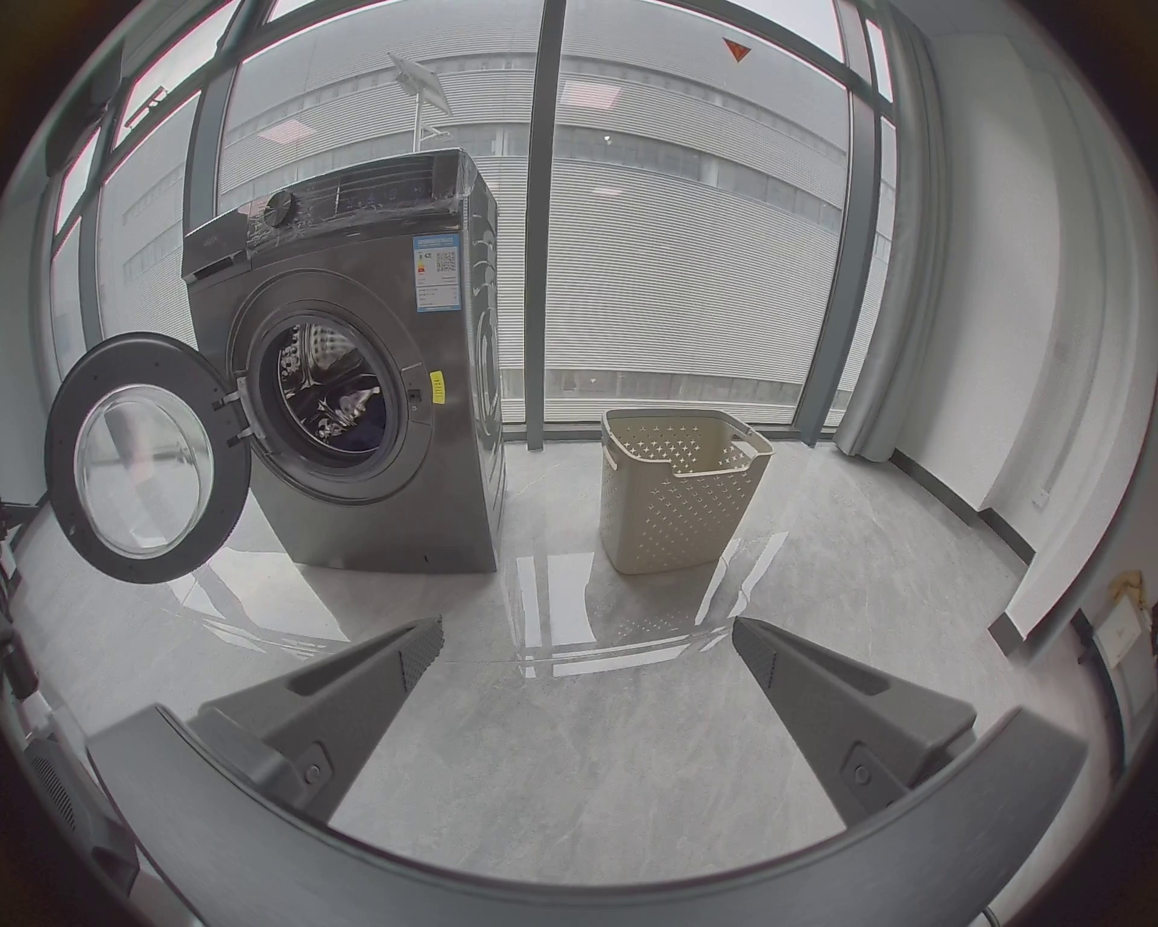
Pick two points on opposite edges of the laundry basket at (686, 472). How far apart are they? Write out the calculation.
Physical size ≈ 42.6 cm
Edge pixels: (685, 566), (688, 408)
Apparent size = sqrt((688 - 685)^2 + (566 - 408)^2) = 158 px
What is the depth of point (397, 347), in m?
0.436
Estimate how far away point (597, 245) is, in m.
0.991
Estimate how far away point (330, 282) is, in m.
0.359
